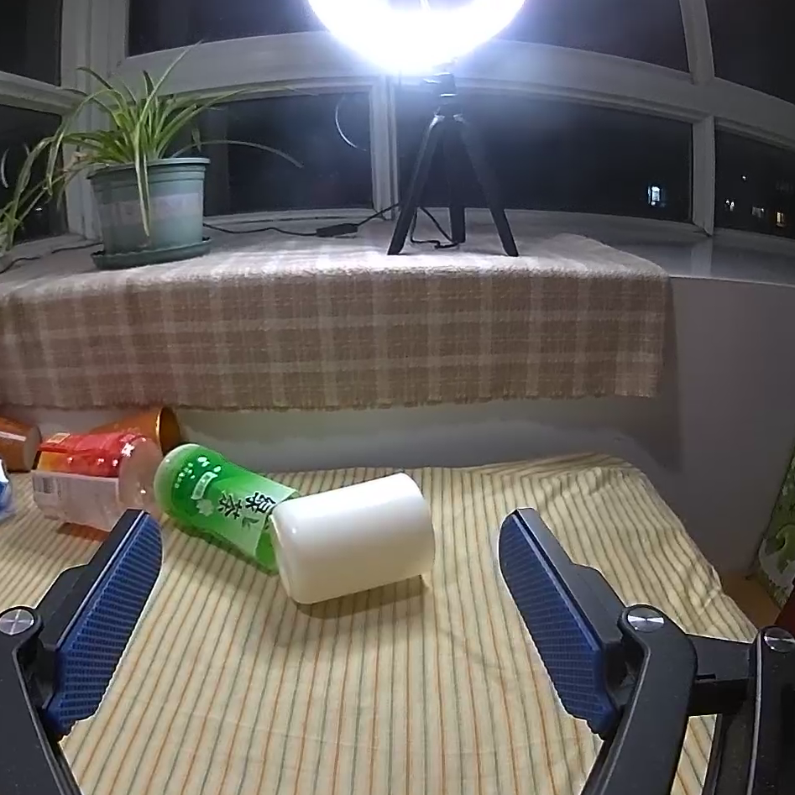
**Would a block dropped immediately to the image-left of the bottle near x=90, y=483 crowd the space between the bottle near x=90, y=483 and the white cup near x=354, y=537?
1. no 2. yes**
1. no

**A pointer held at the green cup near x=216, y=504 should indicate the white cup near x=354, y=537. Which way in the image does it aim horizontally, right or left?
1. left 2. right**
2. right

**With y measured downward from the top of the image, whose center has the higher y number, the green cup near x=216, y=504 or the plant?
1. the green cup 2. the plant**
1. the green cup

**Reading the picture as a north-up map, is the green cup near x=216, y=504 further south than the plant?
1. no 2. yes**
2. yes

